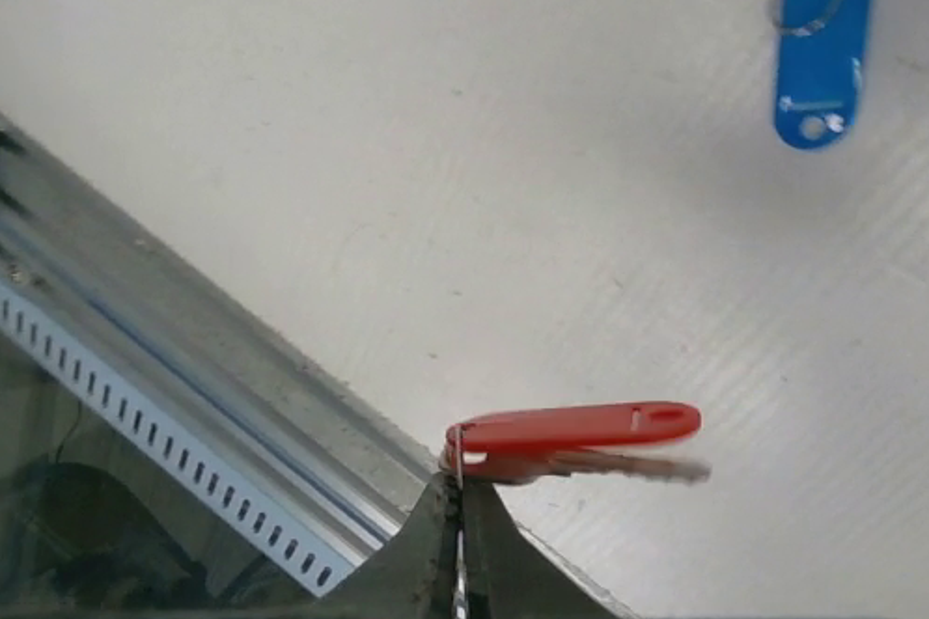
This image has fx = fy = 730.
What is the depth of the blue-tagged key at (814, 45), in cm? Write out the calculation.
Actual span ~ 2.1 cm
Endpoints: (780, 43), (864, 49)
Span in the image = sqrt((864 - 780)**2 + (49 - 43)**2) = 84 px
Depth = focal length * actual span / span in the image = 730 * 2.1 / 84 = 18.2 cm
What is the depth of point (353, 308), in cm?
29.7
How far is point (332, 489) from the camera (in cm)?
34.9
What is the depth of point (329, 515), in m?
0.354
